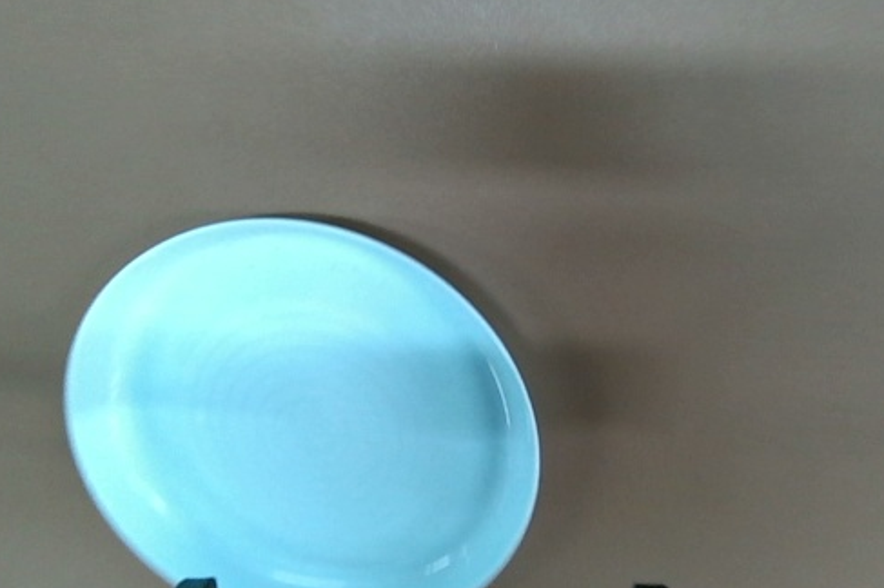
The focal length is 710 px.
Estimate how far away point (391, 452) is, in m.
0.284
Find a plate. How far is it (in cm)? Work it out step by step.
Position in the image: (302, 429)
Endpoints: (89, 310), (518, 543)
Apparent size = √((518 − 89)² + (543 − 310)²) = 488 px
Real size ≈ 18.8 cm
Distance = focal length × real size / apparent size = 710 × 18.8 / 488 = 27.4 cm
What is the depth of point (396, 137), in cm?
23.6
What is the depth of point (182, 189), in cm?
25.0
